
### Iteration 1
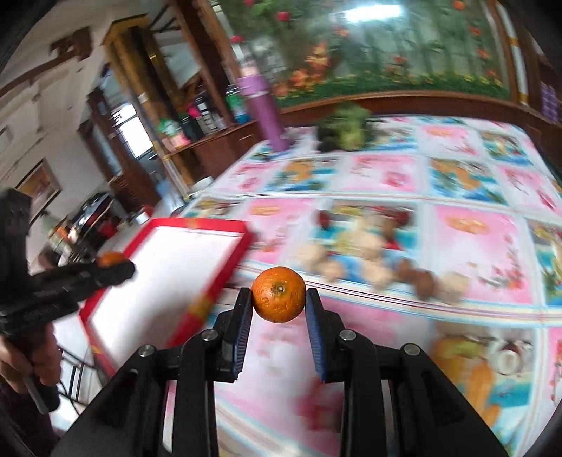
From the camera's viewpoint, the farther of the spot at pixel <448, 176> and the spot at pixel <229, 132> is the spot at pixel <229, 132>.
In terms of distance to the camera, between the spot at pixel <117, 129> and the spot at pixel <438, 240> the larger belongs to the spot at pixel <117, 129>.
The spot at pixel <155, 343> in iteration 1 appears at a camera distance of 20.0 centimetres.

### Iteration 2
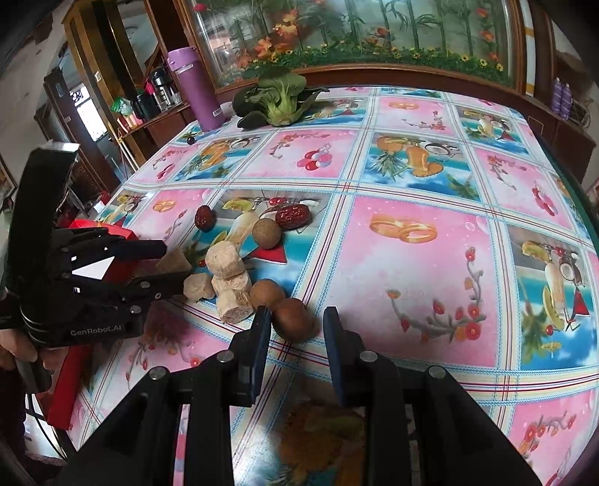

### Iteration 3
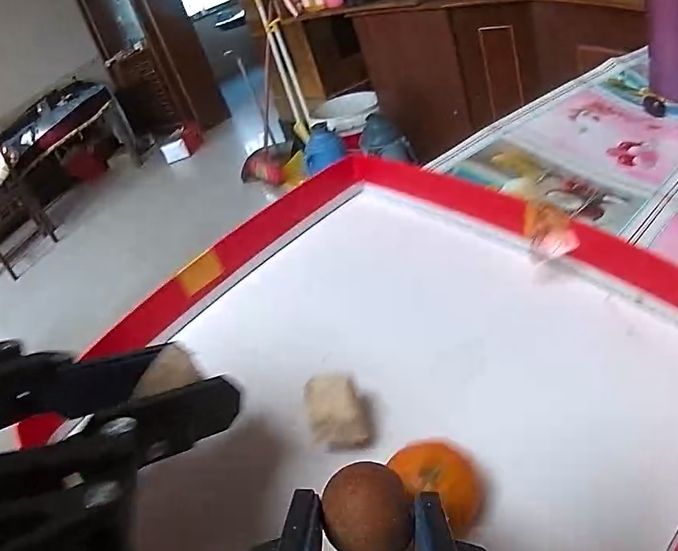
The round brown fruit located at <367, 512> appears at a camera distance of 10.2 centimetres.
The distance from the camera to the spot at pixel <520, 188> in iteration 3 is 29.9 centimetres.

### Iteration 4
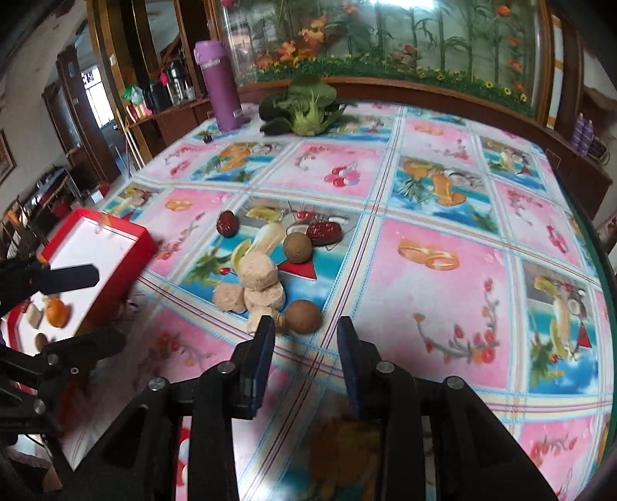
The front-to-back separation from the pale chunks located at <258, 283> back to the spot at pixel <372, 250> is 3.7 centimetres.
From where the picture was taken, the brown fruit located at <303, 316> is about 13.7 centimetres away.
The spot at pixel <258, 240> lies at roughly 20.6 centimetres from the camera.
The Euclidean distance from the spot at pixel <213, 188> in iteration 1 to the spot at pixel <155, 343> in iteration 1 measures 35.5 centimetres.

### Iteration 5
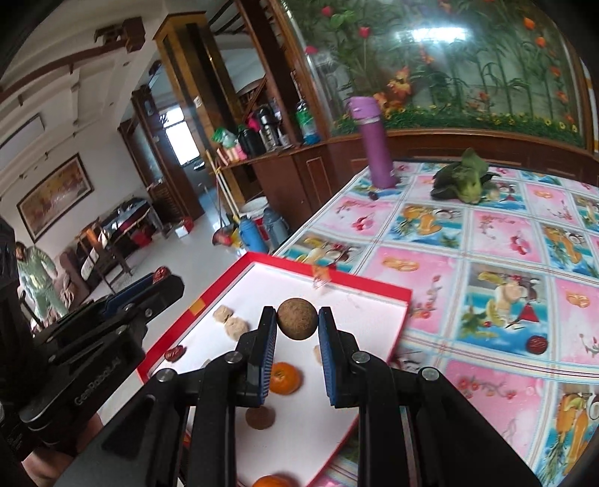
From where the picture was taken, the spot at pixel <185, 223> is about 306.2 centimetres away.

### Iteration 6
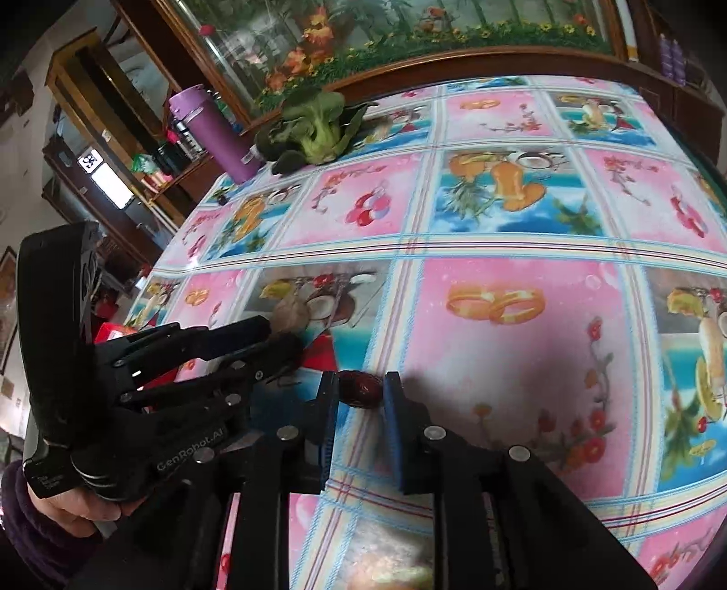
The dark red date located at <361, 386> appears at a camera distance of 12.6 centimetres.
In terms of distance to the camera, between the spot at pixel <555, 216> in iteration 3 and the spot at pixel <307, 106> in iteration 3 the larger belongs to the spot at pixel <307, 106> in iteration 3.
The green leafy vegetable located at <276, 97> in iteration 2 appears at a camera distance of 29.7 centimetres.
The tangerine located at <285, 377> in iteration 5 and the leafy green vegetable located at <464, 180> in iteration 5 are 41.7 centimetres apart.
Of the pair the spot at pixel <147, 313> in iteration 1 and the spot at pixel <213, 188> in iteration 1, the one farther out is the spot at pixel <213, 188> in iteration 1.
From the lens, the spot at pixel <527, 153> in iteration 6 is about 18.9 centimetres away.
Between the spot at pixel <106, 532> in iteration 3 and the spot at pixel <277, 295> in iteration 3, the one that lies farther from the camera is the spot at pixel <277, 295> in iteration 3.
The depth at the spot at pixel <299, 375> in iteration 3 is 21.3 centimetres.
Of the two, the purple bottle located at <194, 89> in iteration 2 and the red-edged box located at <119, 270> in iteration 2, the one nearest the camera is the red-edged box.
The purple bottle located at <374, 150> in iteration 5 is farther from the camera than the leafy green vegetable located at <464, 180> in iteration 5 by 13.7 centimetres.
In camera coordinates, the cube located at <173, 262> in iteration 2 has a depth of 16.8 centimetres.
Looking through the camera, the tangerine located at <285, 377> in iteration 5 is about 18.6 centimetres away.
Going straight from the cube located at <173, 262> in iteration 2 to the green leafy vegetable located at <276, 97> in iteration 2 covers 28.7 centimetres.
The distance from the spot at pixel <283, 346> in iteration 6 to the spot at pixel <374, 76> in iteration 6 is 113.1 centimetres.
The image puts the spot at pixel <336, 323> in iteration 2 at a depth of 10.2 centimetres.
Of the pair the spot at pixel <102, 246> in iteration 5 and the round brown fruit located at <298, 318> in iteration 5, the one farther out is the spot at pixel <102, 246> in iteration 5.
